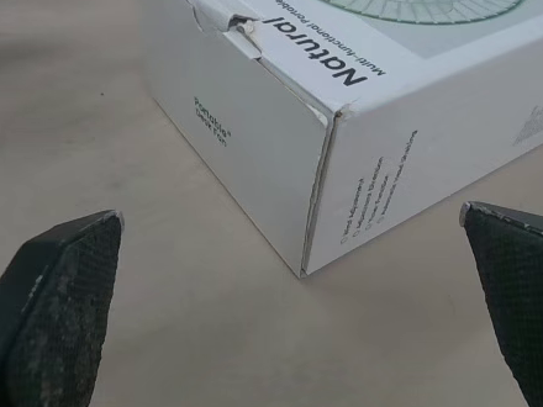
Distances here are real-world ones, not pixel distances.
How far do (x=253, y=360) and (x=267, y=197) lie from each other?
63mm

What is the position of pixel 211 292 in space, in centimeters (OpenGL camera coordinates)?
(-2.5, -3.6, -20.1)

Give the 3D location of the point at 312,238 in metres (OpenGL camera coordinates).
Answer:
(0.016, -0.013, -0.185)

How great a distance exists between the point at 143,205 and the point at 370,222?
0.105 metres

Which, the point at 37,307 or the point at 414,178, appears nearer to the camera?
the point at 37,307

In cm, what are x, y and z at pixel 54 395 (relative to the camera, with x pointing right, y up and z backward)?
(-3.0, -2.6, -6.7)

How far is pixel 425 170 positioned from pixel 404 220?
0.115 ft

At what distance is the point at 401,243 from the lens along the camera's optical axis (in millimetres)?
222

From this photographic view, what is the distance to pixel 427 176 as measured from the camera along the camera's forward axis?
207 mm

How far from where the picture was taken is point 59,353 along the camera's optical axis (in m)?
0.069

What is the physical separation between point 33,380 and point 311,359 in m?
0.137

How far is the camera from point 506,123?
218mm

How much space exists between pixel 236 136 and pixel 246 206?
1.44 inches

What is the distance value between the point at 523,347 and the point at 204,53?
0.507 feet

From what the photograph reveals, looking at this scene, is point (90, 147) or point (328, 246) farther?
point (90, 147)

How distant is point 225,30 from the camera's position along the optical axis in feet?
0.562

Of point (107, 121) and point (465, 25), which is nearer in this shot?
point (465, 25)

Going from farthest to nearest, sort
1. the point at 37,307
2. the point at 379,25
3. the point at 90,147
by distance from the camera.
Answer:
the point at 90,147 > the point at 379,25 > the point at 37,307

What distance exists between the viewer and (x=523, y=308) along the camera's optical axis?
0.082 m

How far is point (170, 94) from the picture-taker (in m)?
0.246

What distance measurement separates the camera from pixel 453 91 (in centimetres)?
16.8

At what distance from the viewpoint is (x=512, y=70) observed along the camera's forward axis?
0.603 feet

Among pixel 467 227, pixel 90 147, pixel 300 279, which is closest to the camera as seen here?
pixel 467 227
